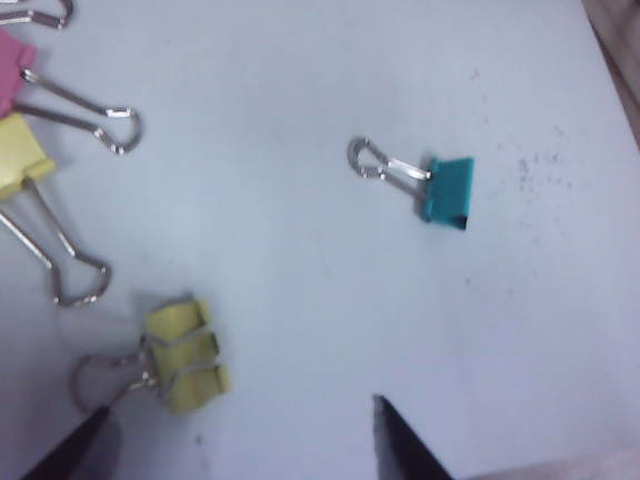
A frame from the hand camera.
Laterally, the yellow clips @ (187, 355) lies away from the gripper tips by 1.8cm left.
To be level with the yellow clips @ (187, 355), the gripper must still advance 2.9cm.
